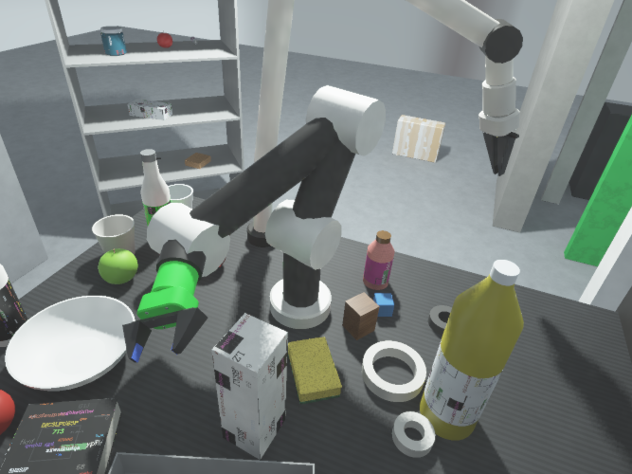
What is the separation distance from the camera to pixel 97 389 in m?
0.705

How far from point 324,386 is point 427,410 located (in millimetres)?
164

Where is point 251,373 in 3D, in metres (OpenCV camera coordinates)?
(-0.077, 0.163, 0.516)

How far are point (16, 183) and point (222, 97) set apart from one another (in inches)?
38.71

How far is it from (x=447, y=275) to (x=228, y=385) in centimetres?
60.3

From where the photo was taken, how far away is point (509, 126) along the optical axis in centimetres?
79.7

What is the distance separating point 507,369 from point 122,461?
2.105 ft

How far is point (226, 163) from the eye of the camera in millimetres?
2139

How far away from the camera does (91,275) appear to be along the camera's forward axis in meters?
0.918

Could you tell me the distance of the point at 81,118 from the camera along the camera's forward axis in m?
1.740

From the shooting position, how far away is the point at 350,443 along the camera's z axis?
65.9 centimetres

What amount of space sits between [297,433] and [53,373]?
41.8cm

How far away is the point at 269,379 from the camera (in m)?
0.556

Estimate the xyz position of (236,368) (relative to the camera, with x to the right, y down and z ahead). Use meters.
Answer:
(-0.097, 0.160, 0.527)

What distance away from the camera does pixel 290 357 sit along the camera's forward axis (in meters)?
0.755

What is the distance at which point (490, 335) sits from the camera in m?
0.535

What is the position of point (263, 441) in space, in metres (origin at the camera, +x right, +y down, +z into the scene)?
(-0.074, 0.290, 0.617)
